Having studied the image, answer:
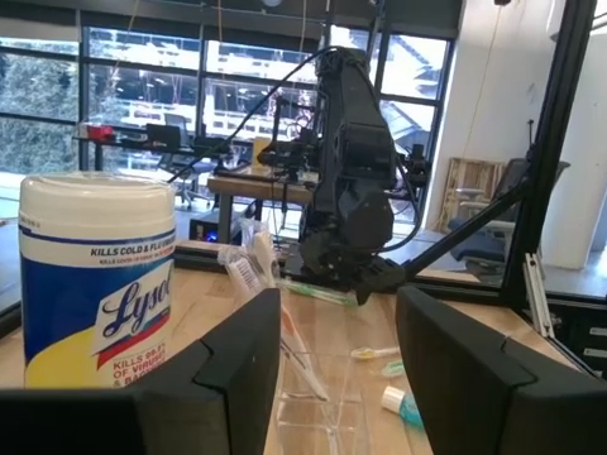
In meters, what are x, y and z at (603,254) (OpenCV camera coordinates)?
(3.311, 0.300, 4.442)

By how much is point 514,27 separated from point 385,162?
477.0 cm

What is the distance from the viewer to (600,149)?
3.999 m

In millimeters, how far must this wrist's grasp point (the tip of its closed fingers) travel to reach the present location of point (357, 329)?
514

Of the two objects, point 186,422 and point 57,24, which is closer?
point 186,422

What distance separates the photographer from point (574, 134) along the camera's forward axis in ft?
13.388

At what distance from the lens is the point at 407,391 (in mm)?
459

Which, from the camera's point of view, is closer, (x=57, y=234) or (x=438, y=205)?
(x=57, y=234)

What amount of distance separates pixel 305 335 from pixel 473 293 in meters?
0.374

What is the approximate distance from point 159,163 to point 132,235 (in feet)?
13.318

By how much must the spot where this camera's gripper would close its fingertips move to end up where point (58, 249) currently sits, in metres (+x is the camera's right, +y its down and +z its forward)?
(-0.173, -0.005, 0.162)

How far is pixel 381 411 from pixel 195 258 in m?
0.476

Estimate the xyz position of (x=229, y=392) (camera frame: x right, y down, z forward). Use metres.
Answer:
(-0.010, 0.023, 0.058)

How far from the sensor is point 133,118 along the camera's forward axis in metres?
4.601

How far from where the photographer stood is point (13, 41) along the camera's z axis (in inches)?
176.87

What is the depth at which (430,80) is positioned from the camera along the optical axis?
14.831ft

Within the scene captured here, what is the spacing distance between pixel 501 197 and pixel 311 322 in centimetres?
40.9

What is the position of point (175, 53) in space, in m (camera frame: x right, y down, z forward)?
(-1.398, -1.894, 4.467)

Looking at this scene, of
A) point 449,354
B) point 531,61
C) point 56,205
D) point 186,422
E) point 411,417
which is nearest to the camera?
point 186,422

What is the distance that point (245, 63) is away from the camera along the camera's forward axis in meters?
4.443

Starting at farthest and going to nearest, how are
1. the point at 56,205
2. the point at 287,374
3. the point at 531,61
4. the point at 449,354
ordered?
the point at 531,61 → the point at 287,374 → the point at 56,205 → the point at 449,354

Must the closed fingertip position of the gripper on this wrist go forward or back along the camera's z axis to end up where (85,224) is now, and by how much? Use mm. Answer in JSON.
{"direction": "forward", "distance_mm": 161}

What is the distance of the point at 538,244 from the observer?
0.732 m

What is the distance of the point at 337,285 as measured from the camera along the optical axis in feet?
2.470

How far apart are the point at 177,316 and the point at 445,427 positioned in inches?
21.37

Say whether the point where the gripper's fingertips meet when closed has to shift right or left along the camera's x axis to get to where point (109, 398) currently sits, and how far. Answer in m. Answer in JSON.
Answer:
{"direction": "left", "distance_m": 0.027}

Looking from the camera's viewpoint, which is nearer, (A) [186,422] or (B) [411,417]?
(A) [186,422]
